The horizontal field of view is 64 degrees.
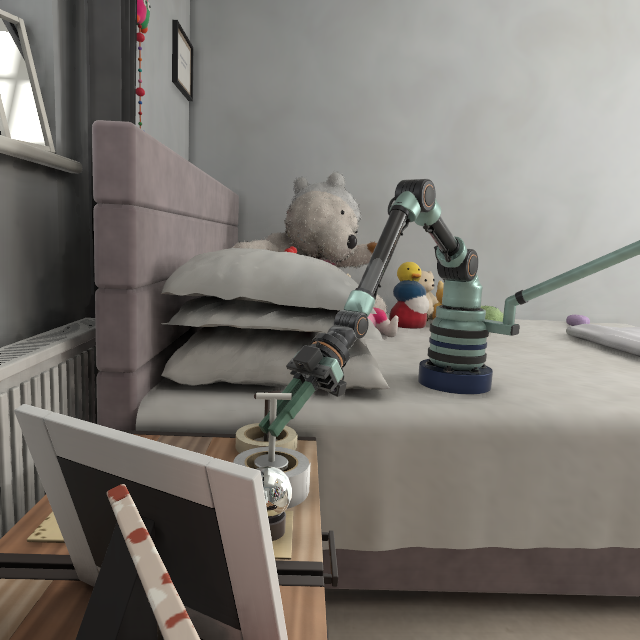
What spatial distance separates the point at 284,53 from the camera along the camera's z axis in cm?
235.7

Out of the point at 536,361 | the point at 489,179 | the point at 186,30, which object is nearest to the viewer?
the point at 536,361

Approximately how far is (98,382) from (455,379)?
0.77 metres

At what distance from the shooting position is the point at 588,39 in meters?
2.38

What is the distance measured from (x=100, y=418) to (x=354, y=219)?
1333mm

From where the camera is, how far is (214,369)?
1.11 m

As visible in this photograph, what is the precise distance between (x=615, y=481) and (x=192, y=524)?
104.7cm

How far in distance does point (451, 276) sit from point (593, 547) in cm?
67.9

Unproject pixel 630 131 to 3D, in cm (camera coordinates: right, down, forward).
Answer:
(148.7, -90.3, 245.4)

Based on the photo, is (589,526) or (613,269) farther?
(613,269)

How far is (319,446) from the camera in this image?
1.04m

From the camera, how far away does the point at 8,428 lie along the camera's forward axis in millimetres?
816

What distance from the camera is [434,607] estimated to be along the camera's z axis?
4.125 ft

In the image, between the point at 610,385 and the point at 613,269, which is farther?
the point at 613,269

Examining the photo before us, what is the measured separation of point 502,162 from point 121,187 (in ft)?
6.63

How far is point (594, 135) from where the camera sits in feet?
8.05

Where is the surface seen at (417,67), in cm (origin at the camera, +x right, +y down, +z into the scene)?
(45.3, -117.4, 238.3)

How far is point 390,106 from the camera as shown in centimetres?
240.6

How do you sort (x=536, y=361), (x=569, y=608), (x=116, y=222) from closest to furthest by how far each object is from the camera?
(x=116, y=222), (x=569, y=608), (x=536, y=361)

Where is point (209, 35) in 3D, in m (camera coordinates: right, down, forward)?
(-0.504, -1.297, 2.336)

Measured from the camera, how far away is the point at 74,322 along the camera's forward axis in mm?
1203

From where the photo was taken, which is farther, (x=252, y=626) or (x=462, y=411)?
(x=462, y=411)

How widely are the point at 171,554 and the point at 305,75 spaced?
2.34m
